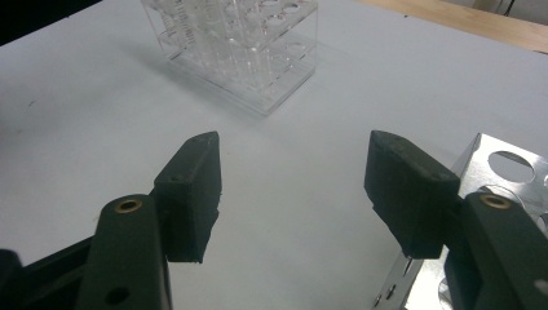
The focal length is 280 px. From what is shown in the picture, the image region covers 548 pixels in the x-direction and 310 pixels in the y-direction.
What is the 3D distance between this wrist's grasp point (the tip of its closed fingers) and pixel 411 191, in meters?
0.045

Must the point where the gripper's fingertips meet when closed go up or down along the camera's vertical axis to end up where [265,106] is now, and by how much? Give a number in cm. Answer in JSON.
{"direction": "up", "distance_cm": 5.1}

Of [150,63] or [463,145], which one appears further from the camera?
[150,63]

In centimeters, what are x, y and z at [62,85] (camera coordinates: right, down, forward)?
(-23.7, -7.7, 31.3)

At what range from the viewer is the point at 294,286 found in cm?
17.6

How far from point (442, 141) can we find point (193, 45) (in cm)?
24.2

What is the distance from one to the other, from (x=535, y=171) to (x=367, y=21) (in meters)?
0.277

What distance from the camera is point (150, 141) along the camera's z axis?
0.256 meters

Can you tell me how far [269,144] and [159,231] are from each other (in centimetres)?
18.4

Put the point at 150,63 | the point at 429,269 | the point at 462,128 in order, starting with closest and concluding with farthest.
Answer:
1. the point at 429,269
2. the point at 462,128
3. the point at 150,63

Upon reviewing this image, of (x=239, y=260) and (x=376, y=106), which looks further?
(x=376, y=106)

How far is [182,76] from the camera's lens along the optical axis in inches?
12.15

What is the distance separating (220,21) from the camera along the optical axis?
231mm

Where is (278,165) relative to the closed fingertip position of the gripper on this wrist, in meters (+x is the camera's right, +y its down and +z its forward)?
(-0.005, 0.003, 0.118)

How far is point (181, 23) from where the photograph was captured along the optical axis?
25.9 cm

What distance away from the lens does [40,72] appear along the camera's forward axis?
0.329 m

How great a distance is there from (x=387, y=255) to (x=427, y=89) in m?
0.172

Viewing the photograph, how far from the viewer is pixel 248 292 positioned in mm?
176

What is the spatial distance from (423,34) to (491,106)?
0.122 metres

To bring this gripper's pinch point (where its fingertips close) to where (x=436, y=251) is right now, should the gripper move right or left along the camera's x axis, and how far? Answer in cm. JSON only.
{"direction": "right", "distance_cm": 3.7}

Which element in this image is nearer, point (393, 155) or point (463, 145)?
point (393, 155)

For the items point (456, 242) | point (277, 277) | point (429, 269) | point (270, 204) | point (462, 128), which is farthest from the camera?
point (462, 128)

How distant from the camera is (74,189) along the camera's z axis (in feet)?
0.755

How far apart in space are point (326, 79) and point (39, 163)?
280 millimetres

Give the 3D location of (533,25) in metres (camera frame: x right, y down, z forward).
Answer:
(0.325, -0.163, 0.351)

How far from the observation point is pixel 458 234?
0.070 m

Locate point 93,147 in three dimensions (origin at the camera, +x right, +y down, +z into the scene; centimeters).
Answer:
(-16.5, -0.6, 25.6)
